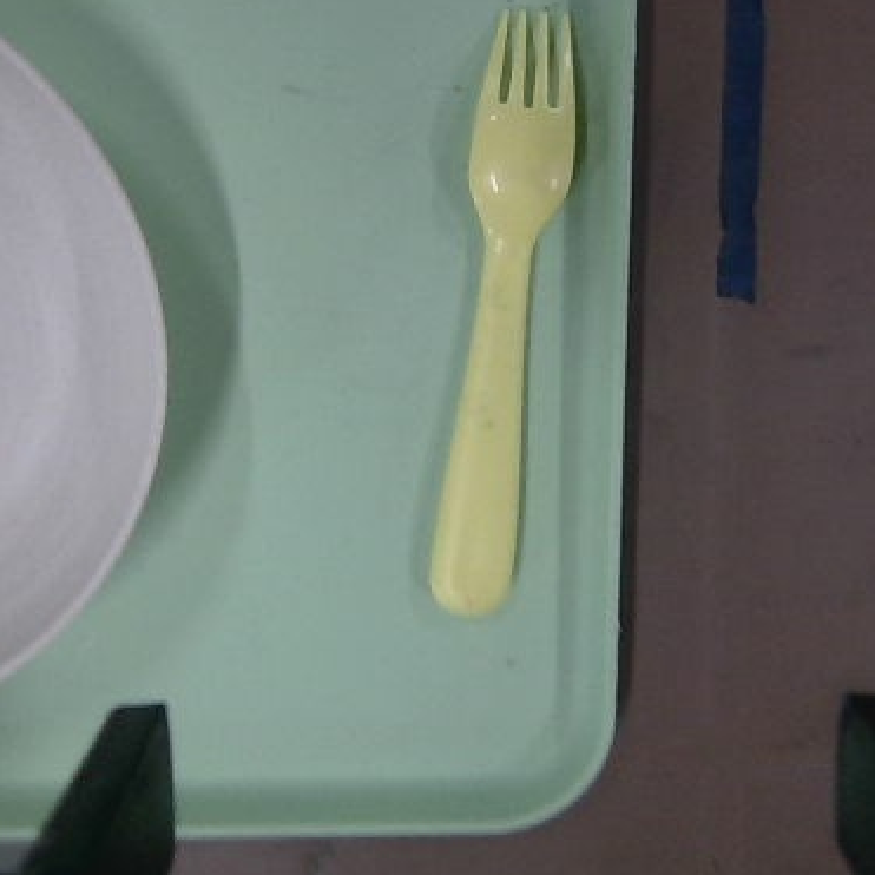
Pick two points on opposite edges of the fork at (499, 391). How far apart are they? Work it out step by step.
Physical size ≈ 17.0 cm
Edges: (478, 615), (536, 14)
Size in the image = √((536 − 478)² + (615 − 14)²) = 604 px
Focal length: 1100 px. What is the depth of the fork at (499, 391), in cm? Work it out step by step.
Depth = focal length × physical size ÷ size in the image = 1100 × 17.0 ÷ 604 = 31.0 cm
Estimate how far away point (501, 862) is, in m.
0.340
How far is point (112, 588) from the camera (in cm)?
32.6
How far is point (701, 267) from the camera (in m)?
0.314
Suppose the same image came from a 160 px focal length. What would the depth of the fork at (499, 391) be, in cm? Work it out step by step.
Depth = focal length × physical size ÷ size in the image = 160 × 17.0 ÷ 604 = 4.5 cm
